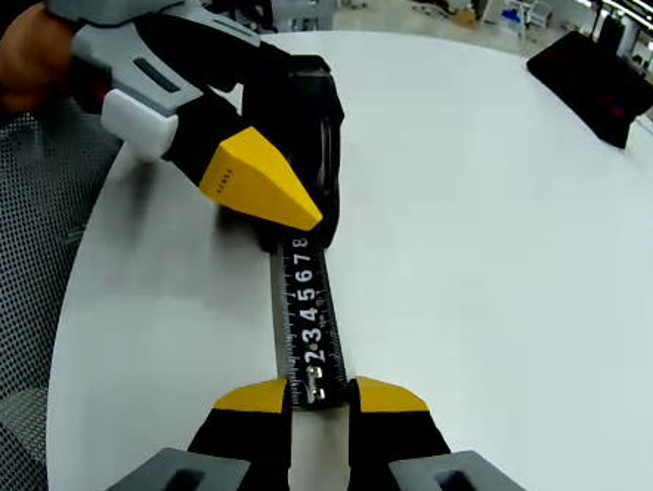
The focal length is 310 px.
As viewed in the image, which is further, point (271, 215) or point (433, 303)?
point (433, 303)

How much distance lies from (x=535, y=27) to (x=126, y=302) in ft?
17.265

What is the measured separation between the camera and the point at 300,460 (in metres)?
0.110

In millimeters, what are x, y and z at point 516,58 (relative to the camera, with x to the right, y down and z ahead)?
(366, -348, 436)

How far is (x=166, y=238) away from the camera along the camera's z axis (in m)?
0.169

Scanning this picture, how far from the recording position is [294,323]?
0.410ft

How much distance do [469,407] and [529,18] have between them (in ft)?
16.193

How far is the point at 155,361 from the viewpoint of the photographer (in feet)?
0.422

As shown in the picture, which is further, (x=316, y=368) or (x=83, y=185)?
(x=83, y=185)

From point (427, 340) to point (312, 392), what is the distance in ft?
0.218

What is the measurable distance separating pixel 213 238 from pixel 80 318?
95 millimetres

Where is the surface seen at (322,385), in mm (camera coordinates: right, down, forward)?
(-1, 53, 110)

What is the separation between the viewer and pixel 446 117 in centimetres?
26.1

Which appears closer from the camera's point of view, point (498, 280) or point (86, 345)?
point (86, 345)

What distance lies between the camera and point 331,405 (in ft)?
0.358

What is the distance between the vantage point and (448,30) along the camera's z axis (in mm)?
2492

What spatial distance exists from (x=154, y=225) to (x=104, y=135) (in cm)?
15.5

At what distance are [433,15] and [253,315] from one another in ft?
13.174

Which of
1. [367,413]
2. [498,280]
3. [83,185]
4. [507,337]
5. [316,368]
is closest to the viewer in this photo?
[367,413]

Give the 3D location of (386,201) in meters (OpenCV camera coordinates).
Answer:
(0.038, -0.027, 0.195)

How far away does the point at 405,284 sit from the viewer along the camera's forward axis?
16.2cm

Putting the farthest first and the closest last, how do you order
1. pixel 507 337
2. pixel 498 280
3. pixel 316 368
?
pixel 498 280
pixel 507 337
pixel 316 368

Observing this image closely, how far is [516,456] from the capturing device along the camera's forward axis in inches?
4.26
